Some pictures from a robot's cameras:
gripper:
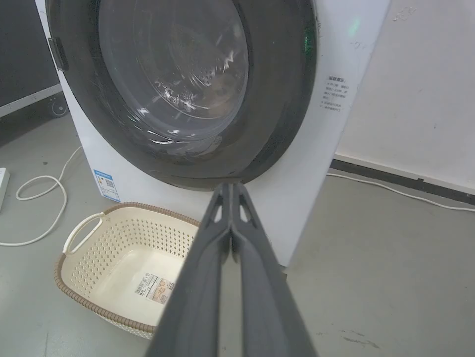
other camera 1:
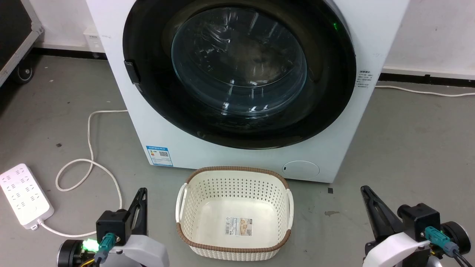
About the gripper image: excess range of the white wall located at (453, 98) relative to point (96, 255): 0.192 m
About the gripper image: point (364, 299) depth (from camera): 0.610 m
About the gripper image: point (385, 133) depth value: 0.872 m
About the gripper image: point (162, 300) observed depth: 0.556 m
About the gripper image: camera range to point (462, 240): 0.775 m
